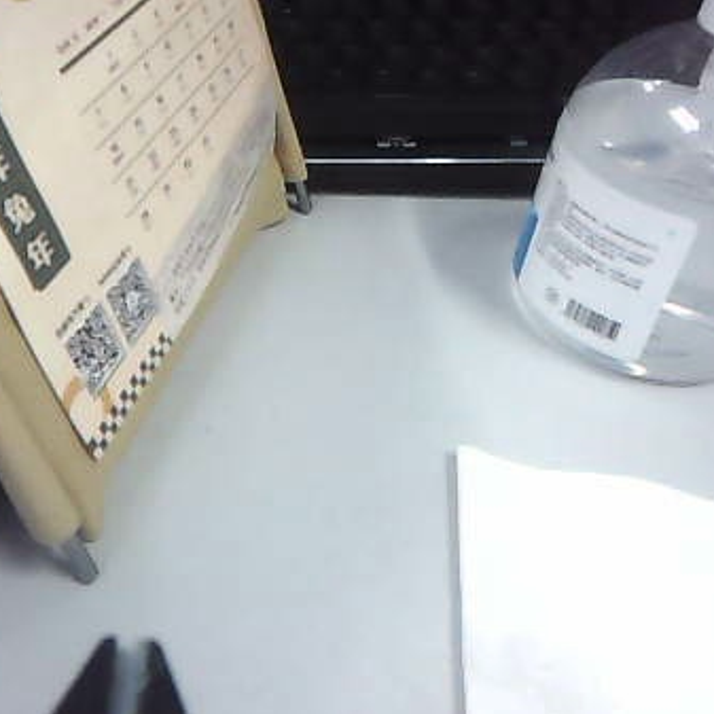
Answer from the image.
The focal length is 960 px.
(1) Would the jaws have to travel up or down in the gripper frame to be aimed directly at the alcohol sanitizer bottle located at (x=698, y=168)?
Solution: down
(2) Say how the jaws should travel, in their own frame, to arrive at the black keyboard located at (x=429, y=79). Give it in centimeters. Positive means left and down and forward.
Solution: -9.1, 4.4, 32.3
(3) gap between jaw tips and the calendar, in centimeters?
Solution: 17.9
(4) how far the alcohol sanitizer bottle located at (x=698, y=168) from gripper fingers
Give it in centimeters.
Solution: 24.9
